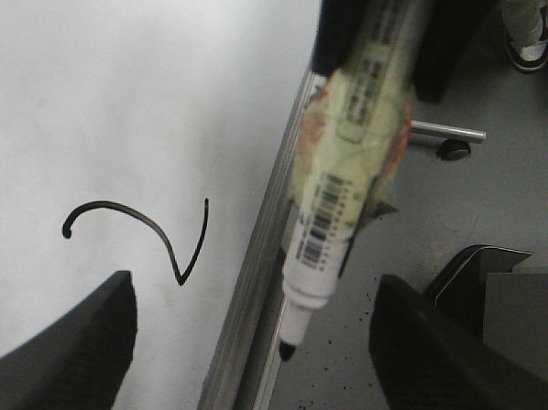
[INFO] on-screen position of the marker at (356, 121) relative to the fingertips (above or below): above
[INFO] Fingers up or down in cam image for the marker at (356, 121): up
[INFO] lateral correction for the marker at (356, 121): right
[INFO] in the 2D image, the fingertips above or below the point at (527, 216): below
